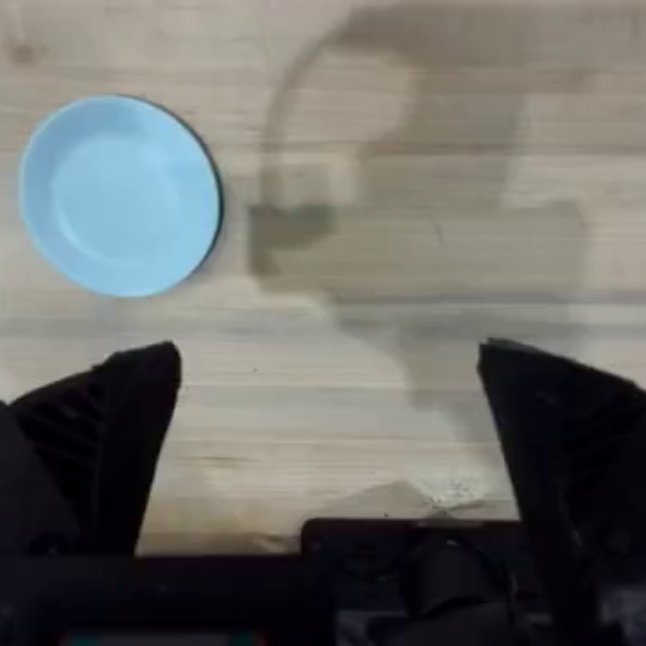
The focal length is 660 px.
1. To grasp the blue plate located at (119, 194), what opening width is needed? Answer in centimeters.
11.7 cm
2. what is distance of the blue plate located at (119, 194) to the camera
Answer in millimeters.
378 mm
